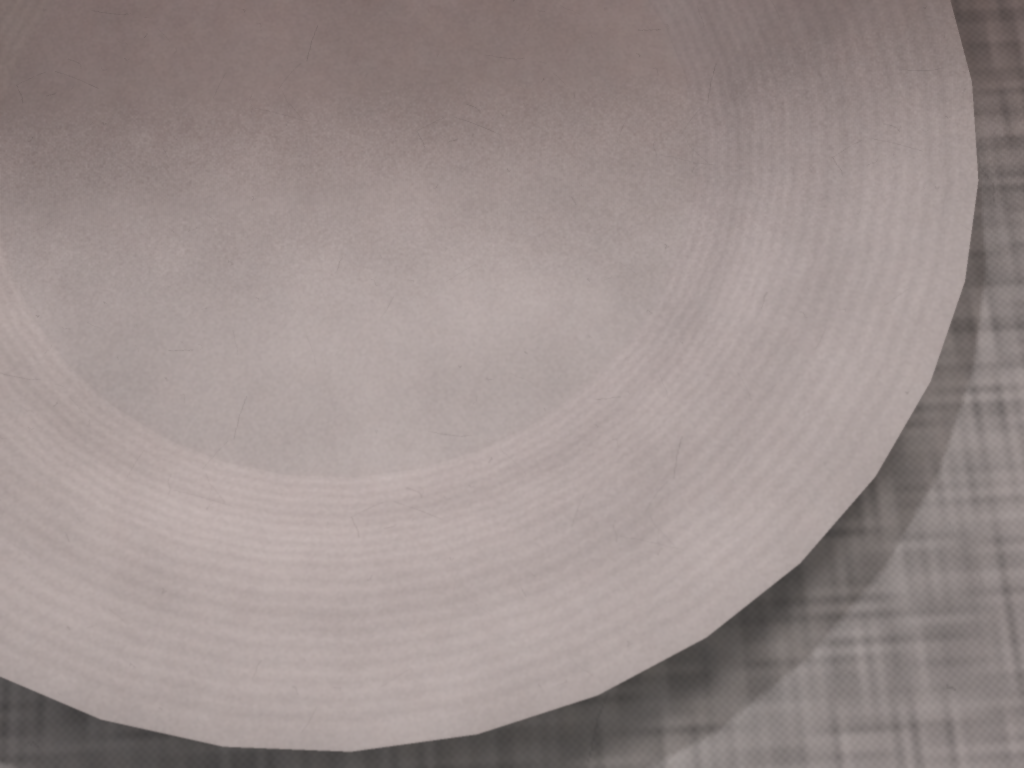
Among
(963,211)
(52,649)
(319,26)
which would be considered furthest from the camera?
(319,26)

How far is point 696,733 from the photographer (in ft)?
0.89

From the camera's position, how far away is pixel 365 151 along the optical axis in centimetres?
30.4

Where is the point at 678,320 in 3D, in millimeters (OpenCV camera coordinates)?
(29, -11, 290)

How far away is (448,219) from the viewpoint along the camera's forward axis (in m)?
0.30

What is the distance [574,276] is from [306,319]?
0.05 m

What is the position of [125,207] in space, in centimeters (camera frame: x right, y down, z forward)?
(-6.8, -3.1, 29.9)

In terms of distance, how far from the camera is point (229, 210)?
11.79 inches

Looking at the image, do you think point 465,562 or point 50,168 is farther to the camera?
point 50,168

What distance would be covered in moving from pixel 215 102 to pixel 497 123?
2.02 inches

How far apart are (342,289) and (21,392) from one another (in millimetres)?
57

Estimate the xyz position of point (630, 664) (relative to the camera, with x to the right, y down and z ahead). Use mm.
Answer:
(18, 43, 259)

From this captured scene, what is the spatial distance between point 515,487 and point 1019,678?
0.09 metres

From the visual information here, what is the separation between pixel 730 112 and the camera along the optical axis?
11.98 inches

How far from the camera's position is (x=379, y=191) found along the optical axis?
0.987 feet

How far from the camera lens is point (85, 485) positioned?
276 millimetres

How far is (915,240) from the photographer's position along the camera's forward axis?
0.938ft

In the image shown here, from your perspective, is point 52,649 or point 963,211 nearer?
point 52,649

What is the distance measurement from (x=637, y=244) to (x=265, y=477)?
0.08 metres

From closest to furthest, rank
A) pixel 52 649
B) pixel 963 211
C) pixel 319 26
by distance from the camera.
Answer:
pixel 52 649 → pixel 963 211 → pixel 319 26

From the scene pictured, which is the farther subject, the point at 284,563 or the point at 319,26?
the point at 319,26

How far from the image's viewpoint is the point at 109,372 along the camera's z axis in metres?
0.29

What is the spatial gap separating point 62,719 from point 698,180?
5.58 inches
